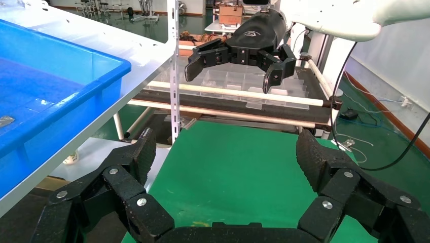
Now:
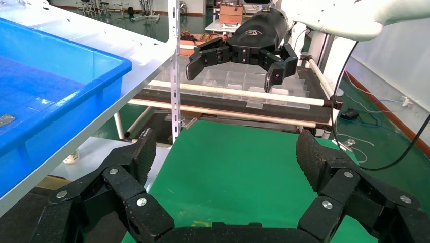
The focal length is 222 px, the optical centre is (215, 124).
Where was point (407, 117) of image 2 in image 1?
[407, 117]
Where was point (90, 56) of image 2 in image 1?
[89, 57]
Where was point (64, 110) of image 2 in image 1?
[63, 111]
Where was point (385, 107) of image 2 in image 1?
[384, 107]
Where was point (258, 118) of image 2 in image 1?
[258, 118]
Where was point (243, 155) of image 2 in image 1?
[243, 156]
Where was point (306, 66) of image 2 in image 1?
[305, 66]
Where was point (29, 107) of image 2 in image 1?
[28, 108]
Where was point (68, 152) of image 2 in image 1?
[68, 152]
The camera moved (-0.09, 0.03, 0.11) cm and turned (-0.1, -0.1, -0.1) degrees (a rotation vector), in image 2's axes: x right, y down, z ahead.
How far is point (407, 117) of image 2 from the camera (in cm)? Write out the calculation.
Match in image 1: (407, 117)
Lens distortion: small
Without the rotation = (407, 117) rotated by (0.1, 0.1, 0.1) degrees = (408, 117)
Disparity in x = 408 - 407 = 1 px, too small to triangulate
Depth by eye ≈ 220.6 cm
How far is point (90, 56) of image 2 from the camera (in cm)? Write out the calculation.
Match in image 1: (89, 57)
Lens distortion: small
Without the rotation = (89, 57) rotated by (0.1, 0.1, 0.1) degrees = (90, 56)
Disparity in x = 90 - 90 = 0 px, too small to triangulate
Depth by eye ≈ 37.2 cm
